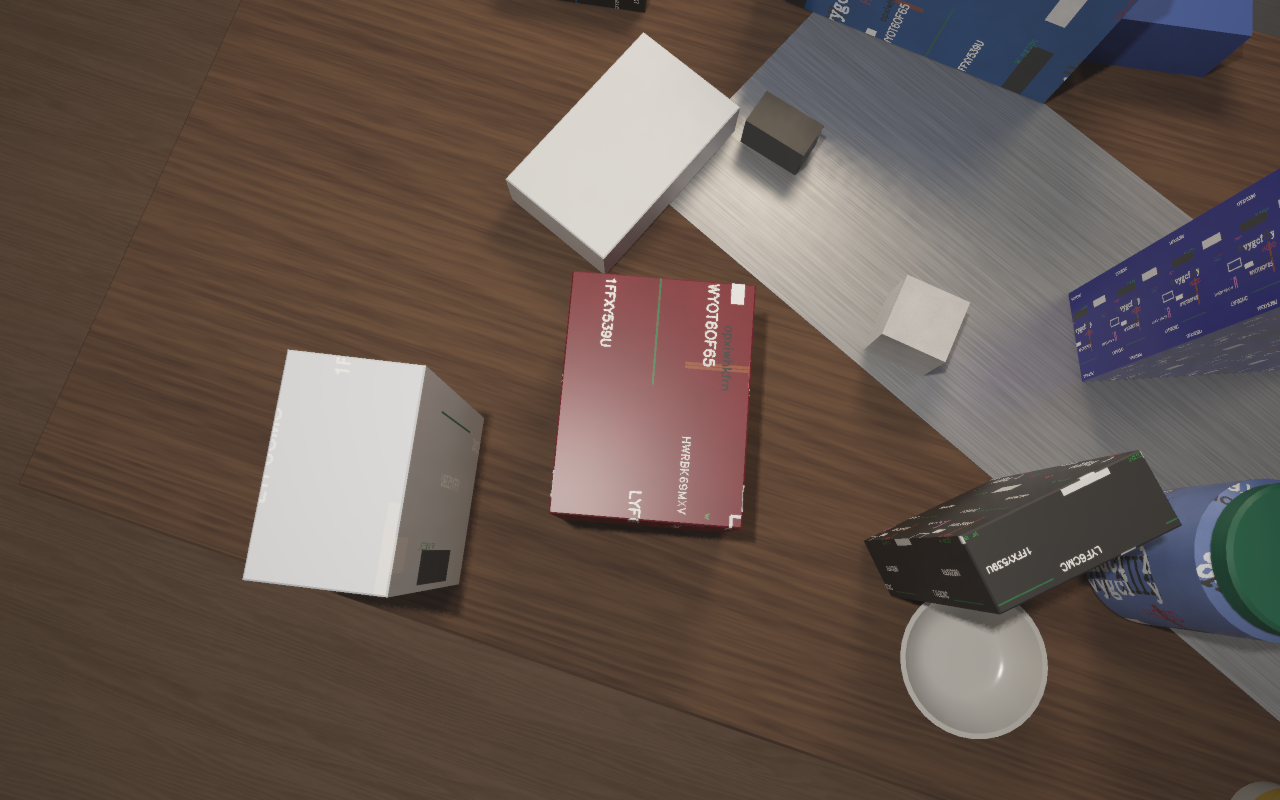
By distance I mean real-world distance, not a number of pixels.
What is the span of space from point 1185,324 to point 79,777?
4.768ft

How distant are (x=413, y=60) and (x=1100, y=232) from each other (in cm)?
47.8

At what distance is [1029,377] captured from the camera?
1.784ft

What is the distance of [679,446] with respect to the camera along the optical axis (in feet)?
1.466

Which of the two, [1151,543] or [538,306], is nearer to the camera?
[1151,543]

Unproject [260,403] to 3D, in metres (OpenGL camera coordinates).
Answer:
(-0.241, -0.002, -0.537)

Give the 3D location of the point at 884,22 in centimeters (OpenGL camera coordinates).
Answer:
(16.4, 25.4, -56.8)

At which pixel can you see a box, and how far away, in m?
(623,153), 0.534 m

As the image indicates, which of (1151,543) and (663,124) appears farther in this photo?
(663,124)

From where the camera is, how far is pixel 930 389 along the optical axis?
1.778ft

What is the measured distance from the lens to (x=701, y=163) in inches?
21.98

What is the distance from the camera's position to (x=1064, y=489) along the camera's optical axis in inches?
14.71

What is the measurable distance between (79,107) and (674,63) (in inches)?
51.12

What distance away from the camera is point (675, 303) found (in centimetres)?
46.1

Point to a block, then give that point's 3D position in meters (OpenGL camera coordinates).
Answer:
(781, 132), at (0.091, 0.171, -0.542)

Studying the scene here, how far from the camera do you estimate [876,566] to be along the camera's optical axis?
521 millimetres

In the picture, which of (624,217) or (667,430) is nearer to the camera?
(667,430)

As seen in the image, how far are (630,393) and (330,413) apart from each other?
15.2 cm

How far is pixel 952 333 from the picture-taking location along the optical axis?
50.6cm
